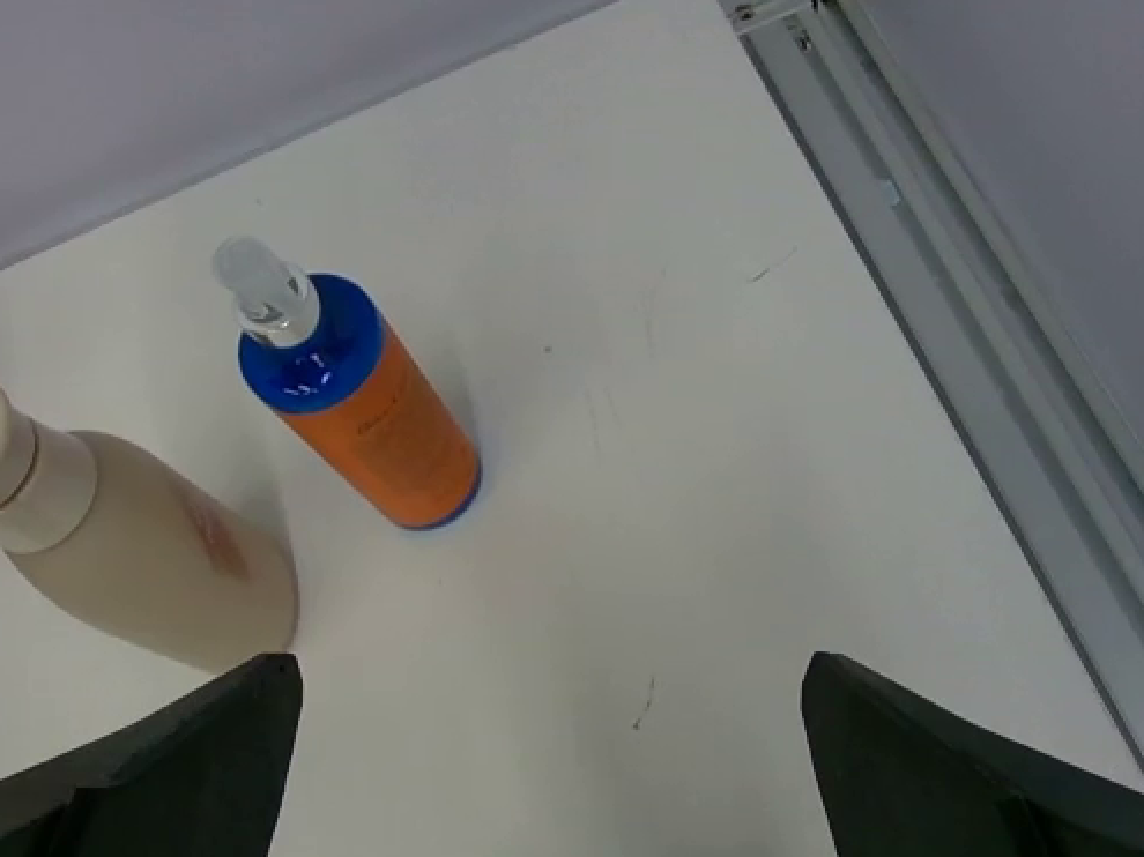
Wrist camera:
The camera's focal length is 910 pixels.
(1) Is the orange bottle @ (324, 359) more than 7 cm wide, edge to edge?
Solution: No
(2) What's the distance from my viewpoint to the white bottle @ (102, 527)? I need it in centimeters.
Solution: 32.6
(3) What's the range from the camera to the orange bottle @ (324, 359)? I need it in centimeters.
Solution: 32.5
